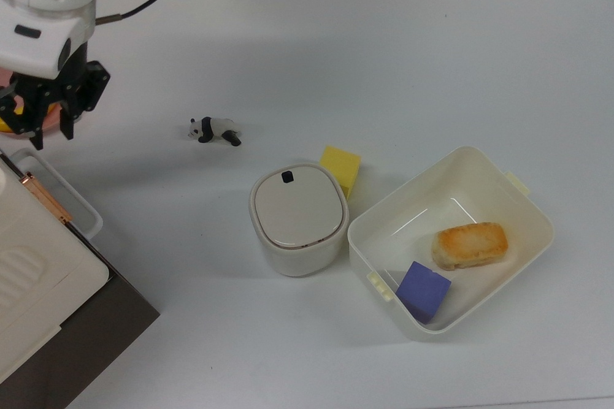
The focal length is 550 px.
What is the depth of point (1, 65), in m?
0.49
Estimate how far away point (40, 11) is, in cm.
50.1
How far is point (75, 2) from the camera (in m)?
0.51
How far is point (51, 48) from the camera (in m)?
0.50
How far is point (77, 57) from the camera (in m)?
0.57
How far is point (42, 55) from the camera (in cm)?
49.7
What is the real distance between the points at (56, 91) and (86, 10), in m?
0.13
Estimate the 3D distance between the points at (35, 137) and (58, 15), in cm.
20.9
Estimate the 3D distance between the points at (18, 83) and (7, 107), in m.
0.03
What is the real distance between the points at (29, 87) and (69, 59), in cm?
6.7
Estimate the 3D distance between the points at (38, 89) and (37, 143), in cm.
9.1
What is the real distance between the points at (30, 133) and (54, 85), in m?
0.10
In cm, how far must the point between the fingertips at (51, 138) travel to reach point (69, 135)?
2.1
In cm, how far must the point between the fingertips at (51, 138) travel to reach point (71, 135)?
2.4
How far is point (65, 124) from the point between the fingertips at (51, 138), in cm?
2.6
